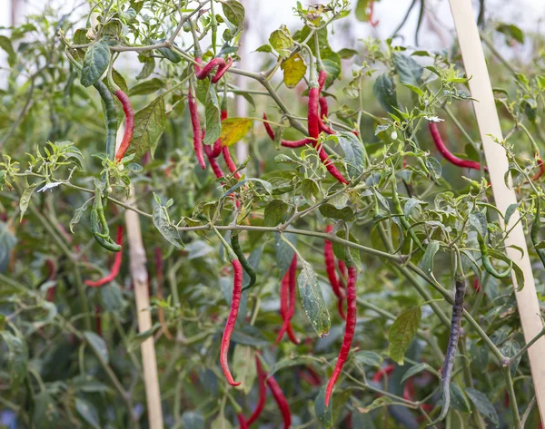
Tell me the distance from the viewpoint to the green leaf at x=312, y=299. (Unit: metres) About 0.893 metres
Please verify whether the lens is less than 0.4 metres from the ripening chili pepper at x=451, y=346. Nope
